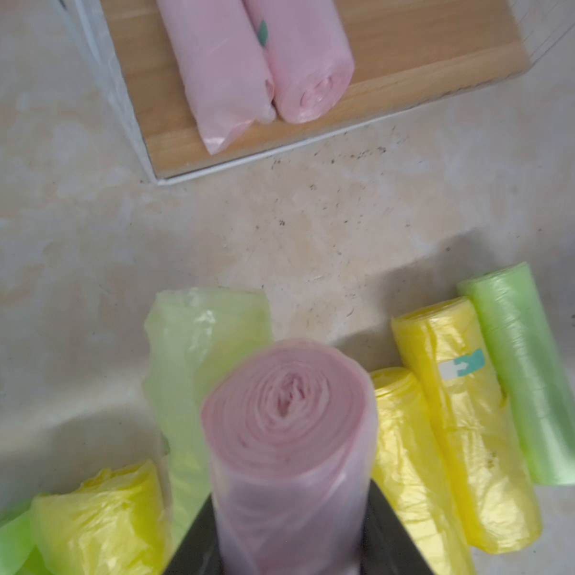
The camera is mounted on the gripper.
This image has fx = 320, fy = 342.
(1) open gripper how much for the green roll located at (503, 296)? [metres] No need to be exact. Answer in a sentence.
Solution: The width of the green roll located at (503, 296) is 0.04 metres.
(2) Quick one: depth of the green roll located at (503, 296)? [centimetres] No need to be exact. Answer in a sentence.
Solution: The green roll located at (503, 296) lies at roughly 19 centimetres from the camera.
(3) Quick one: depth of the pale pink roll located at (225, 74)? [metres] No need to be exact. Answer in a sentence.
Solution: From the lens, the pale pink roll located at (225, 74) is about 0.17 metres away.
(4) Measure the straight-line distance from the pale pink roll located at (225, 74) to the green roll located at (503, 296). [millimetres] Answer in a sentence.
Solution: distance from the pale pink roll located at (225, 74) to the green roll located at (503, 296) is roughly 194 millimetres
